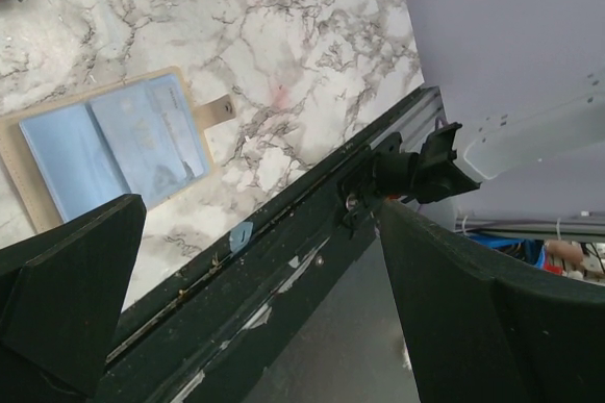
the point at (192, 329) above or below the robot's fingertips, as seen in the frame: Below.
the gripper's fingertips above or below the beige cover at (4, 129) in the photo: Below.
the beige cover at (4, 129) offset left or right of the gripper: Left 17 cm.
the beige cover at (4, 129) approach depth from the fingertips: 10 cm.
